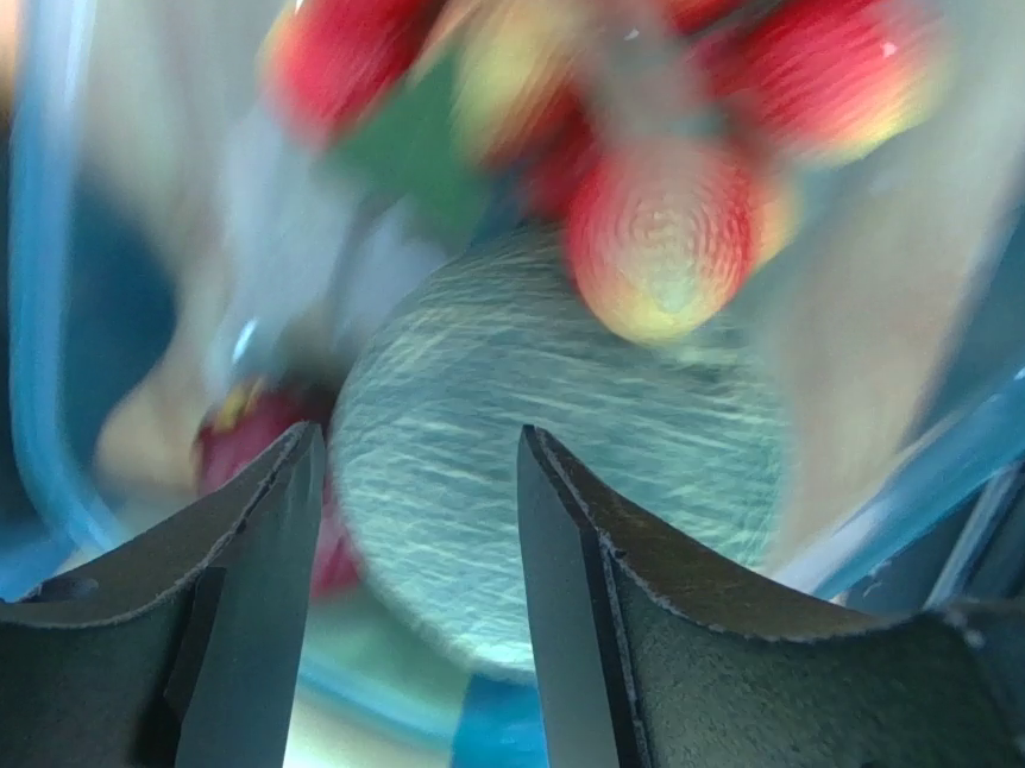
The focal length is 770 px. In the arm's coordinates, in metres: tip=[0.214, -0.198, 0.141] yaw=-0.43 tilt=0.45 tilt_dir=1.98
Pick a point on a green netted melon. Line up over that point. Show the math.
Green netted melon: at (490, 359)
Where the gripper would land: (461, 373)
Error right in the image ≈ 0.005 m
Error up in the image ≈ 0.003 m
Image right, in the arm's axes = (cos(yaw), sin(yaw)) = (cos(-0.43), sin(-0.43)) = (0.909, -0.417)
Image up, in the arm's axes = (-sin(yaw), cos(yaw)) = (0.417, 0.909)
Move = error right · image right + error up · image up = 0.005 · (0.909, -0.417) + 0.003 · (0.417, 0.909) = (0.006, 0.001) m
Target = tip + move = (0.214, -0.198) + (0.006, 0.001) = (0.220, -0.197) m
Distance to move = √(0.006² + 0.001²) = 0.006 m
Lined up before the move (within 0.02 m)? 0.006 < 0.02, so yes
